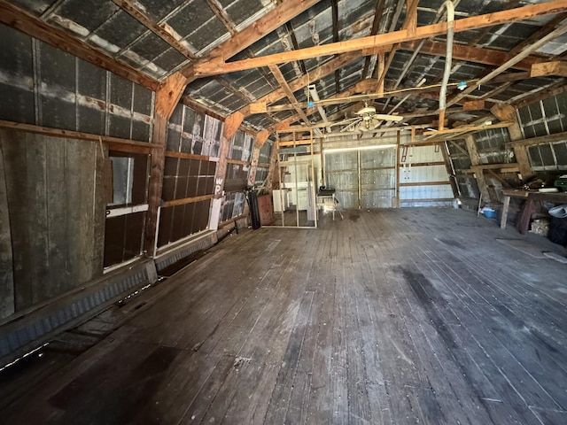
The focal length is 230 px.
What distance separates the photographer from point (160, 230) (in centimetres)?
370

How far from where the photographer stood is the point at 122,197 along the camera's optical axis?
2.88 m

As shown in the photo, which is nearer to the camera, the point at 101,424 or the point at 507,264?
the point at 101,424

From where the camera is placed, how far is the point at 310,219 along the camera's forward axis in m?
7.38

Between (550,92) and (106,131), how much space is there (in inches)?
271

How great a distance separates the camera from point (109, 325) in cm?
240

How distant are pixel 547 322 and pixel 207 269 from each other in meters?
4.04

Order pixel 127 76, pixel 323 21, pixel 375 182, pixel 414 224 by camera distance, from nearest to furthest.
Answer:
pixel 127 76 → pixel 323 21 → pixel 414 224 → pixel 375 182

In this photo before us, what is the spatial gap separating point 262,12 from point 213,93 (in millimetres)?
1530

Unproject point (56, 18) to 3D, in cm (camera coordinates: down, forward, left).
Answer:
(-154, 179, 180)

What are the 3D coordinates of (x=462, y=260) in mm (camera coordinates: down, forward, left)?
(782, 3650, -2891)

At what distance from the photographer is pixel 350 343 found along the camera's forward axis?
197 centimetres

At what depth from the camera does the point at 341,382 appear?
1.60 meters

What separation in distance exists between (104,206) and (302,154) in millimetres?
7833

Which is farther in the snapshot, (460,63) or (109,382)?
(460,63)

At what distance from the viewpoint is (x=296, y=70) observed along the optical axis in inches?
152

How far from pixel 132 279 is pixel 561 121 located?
7591mm

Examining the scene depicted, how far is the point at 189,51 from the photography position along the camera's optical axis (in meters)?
2.60

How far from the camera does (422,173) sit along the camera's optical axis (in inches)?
352

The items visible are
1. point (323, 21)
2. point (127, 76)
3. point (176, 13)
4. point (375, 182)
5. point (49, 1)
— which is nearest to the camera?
point (49, 1)

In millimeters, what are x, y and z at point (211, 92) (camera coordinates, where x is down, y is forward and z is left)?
(-1915, 3596, 1152)

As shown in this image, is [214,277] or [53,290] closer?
[53,290]

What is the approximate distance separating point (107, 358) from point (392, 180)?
9.67 meters
